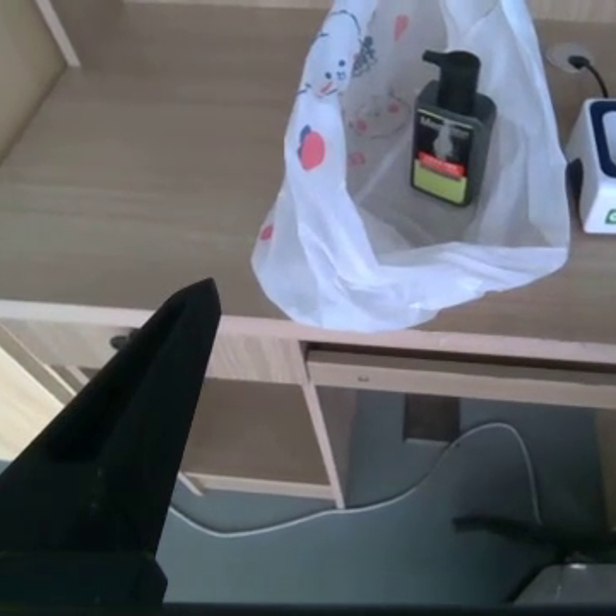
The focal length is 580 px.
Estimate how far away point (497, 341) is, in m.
0.463
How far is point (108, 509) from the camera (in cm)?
8.3
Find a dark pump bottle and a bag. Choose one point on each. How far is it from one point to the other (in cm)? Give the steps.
Dark pump bottle: pixel (454, 110), depth ≈ 45.9 cm
Bag: pixel (373, 255), depth ≈ 36.0 cm
Offset across the image ≈ 14.4 cm
Depth offset = 45.9 − 36.0 = 9.9 cm
Total distance = √(offset across the image² + depth offset²) = √(14.4² + 9.9²) = 17.5 cm
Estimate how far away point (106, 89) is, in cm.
64.4
